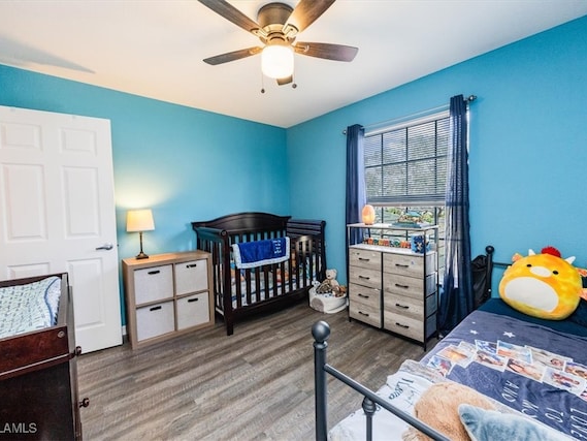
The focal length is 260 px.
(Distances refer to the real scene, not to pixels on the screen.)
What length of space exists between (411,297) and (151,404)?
2.21 m

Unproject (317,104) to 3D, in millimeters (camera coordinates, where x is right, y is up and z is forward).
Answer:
(303, 1454, 3272)

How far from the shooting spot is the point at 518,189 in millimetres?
2077

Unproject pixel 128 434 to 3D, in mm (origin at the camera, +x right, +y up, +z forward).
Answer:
(-962, -1247, 1533)

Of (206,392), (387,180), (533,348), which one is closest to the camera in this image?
(533,348)

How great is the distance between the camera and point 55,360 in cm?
99

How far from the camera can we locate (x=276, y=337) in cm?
262

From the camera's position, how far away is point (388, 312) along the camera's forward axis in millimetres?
2578

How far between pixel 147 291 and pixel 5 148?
159 centimetres

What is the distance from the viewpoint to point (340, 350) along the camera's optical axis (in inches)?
91.9

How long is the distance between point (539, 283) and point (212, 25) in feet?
9.16

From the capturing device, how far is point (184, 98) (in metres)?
3.00

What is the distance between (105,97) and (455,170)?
11.5 feet

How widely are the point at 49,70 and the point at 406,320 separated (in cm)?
397

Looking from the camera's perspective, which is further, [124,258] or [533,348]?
[124,258]

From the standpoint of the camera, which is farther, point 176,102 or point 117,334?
point 176,102

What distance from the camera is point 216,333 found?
9.04 ft

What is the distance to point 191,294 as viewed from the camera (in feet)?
9.17

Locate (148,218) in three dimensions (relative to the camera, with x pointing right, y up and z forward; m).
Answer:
(-1.51, 0.02, 2.73)

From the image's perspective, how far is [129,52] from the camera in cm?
209

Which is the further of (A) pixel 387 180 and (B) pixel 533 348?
(A) pixel 387 180

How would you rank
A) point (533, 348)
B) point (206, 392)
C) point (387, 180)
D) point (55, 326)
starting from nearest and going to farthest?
point (55, 326) < point (533, 348) < point (206, 392) < point (387, 180)

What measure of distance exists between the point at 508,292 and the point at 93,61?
12.3 feet
